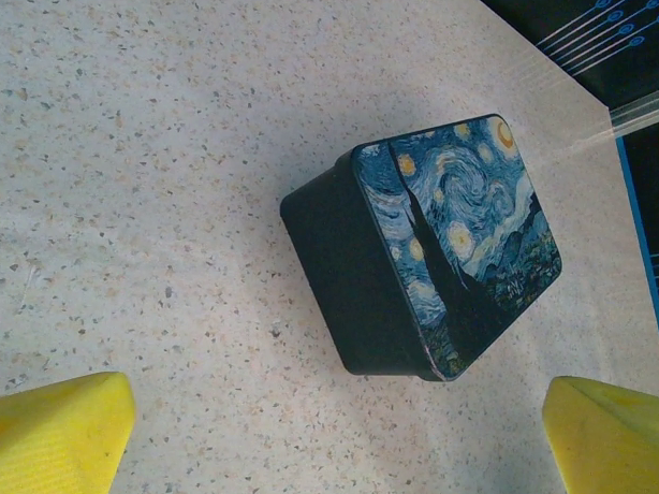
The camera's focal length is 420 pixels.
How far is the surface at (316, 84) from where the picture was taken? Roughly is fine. 0.31m
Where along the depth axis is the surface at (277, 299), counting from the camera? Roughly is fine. 0.25m
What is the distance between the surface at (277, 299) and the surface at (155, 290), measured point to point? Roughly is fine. 0.07m
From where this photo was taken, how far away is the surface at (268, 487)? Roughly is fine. 0.22m
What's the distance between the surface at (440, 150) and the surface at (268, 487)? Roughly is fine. 0.21m
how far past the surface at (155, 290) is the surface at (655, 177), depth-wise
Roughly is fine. 0.50m
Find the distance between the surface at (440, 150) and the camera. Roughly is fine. 0.25m
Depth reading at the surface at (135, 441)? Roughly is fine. 0.19m
